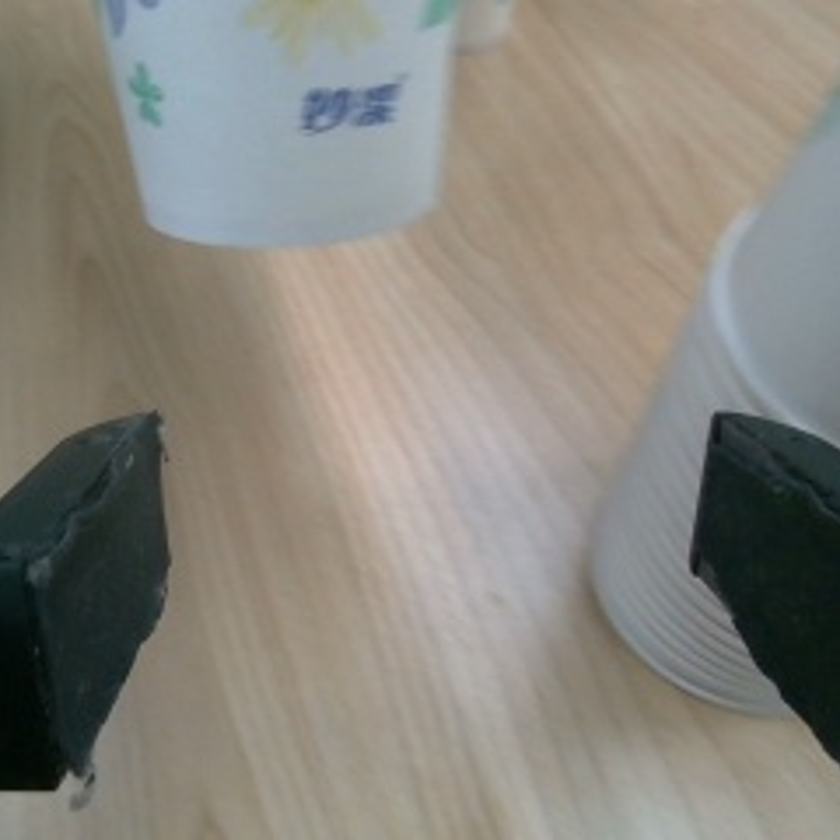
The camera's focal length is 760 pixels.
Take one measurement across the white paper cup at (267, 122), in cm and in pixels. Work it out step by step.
True size ≈ 5.1 cm
Edges: (124, 122), (442, 122)
Size in the image = 442 − 124 = 318 px
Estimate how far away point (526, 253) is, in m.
0.260
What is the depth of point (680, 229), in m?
0.264
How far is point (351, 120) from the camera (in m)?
0.112
